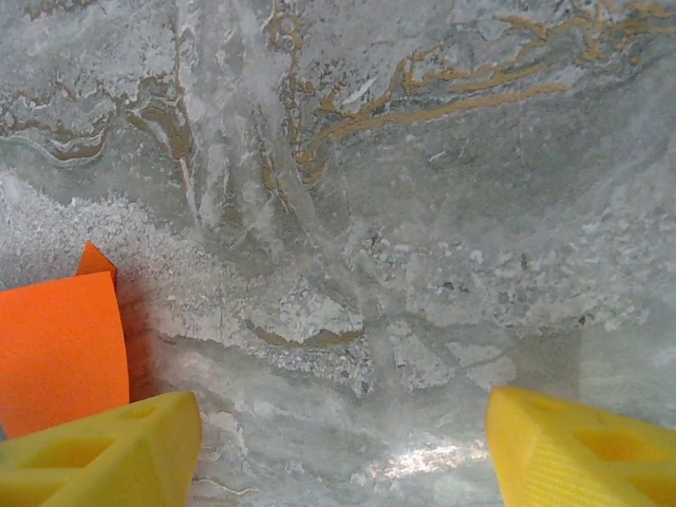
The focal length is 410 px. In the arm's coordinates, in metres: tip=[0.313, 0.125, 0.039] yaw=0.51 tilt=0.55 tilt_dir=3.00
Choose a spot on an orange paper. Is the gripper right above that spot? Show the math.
Orange paper: at (64, 374)
Where the gripper would land: (382, 370)
Gap right in the picture ≈ -0.113 m
Gap up in the picture ≈ -0.012 m
Picture right, in the arm's axes = (cos(yaw), sin(yaw)) = (cos(0.51), sin(0.51)) = (0.873, 0.488)
Picture up, in the arm's axes = (-sin(yaw), cos(yaw)) = (-0.488, 0.873)
Move = gap right · picture right + gap up · picture up = -0.113 · (0.873, 0.488) + (-0.012) · (-0.488, 0.873) = (-0.093, -0.066) m
Goal = tip + move = (0.313, 0.125) + (-0.093, -0.066) = (0.220, 0.059) m
Distance to move = √((-0.093)² + (-0.066)²) = 0.114 m
Lined up (within 0.02 m)? 0.114 ≥ 0.02, so no
